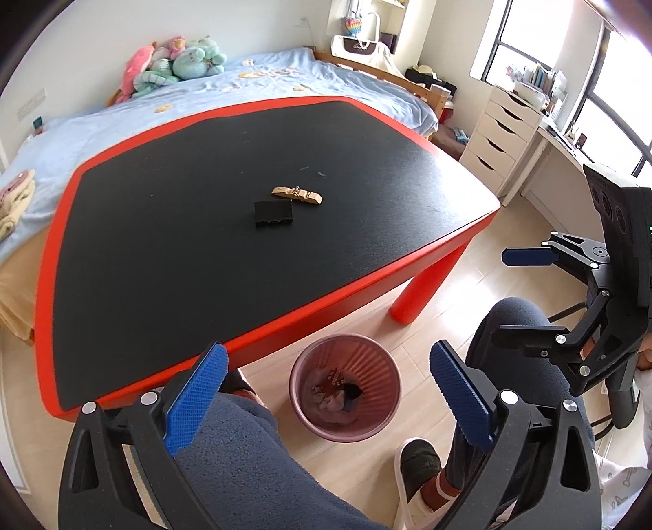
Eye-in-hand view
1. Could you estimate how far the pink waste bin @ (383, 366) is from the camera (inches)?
around 18.8 inches
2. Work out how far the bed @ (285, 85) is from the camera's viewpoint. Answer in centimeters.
around 78.2 centimeters
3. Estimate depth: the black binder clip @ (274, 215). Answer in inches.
around 9.8 inches
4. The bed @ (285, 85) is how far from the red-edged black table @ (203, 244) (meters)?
around 0.919 meters
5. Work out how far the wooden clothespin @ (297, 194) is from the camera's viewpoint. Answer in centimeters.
around 27.3 centimeters
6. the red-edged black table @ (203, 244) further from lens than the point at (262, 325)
yes
